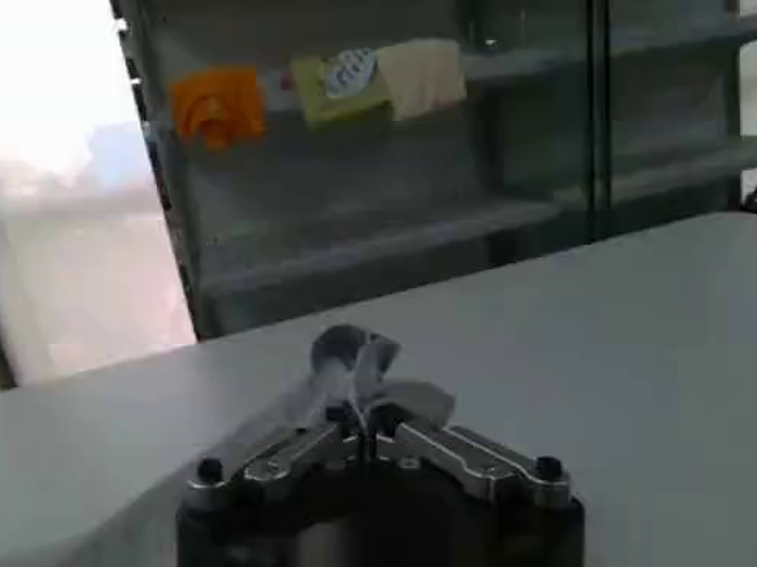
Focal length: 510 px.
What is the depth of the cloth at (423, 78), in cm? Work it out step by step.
True size ≈ 15.8 cm
Endpoints: (414, 40), (431, 112)
Size in the image = sqrt((431 - 414)^2 + (112 - 40)^2) = 74 px
Depth = focal length * true size / size in the image = 510 * 15.8 / 74 = 108.9 cm
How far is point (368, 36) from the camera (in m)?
1.47
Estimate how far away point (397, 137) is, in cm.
151.6
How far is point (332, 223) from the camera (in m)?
1.44
